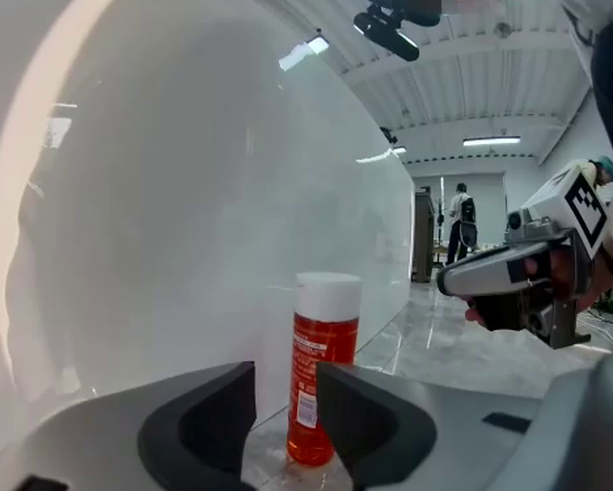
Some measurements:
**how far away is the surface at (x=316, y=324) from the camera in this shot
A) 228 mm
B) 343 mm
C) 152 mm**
C)

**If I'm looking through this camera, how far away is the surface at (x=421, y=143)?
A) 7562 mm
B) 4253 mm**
B)

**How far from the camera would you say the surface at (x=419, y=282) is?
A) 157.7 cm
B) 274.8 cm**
A)

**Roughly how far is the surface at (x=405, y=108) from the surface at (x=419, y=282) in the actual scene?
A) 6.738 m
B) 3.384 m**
B)

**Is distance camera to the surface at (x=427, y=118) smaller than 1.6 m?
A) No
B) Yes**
A)

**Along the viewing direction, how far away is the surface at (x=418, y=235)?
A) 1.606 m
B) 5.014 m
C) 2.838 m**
A)

